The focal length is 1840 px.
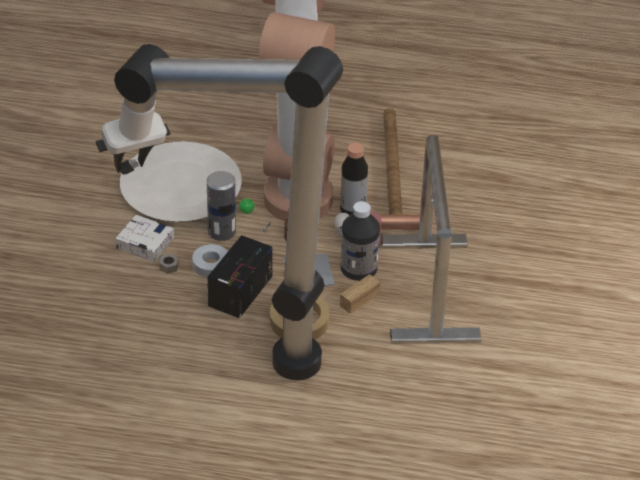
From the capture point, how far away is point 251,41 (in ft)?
12.74

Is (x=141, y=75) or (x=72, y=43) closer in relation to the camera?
(x=141, y=75)

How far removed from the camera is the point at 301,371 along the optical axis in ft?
10.33

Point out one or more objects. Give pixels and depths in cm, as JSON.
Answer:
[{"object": "plate", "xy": [175, 180], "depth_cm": 354.3}, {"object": "box", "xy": [240, 276], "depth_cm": 324.6}]

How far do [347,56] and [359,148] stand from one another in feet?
1.66

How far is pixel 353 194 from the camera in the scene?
3441 mm

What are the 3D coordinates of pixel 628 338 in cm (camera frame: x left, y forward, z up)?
(-54.8, 326.0, -17.5)

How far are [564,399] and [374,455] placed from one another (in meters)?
0.35

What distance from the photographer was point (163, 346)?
10.571ft

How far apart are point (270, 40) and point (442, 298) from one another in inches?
21.21

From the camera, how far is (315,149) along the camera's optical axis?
9.284ft

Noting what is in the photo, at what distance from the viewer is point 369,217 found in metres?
3.29

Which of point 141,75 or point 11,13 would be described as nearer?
point 141,75

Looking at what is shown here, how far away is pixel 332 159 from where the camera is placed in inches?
136.45

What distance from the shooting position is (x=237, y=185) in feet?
11.55

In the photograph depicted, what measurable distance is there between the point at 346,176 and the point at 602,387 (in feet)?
2.06

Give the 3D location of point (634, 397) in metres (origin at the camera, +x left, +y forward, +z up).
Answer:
(-0.541, 3.156, -0.271)

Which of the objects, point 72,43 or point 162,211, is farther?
point 72,43
